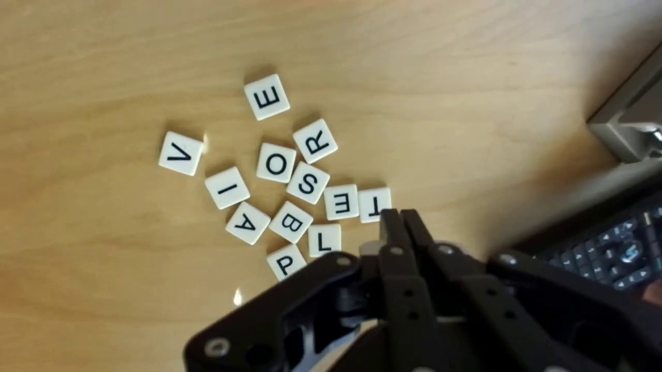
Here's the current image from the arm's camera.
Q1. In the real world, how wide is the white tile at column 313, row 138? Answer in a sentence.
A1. Edge to edge, the white tile at column 313, row 138 spans 0.019 meters.

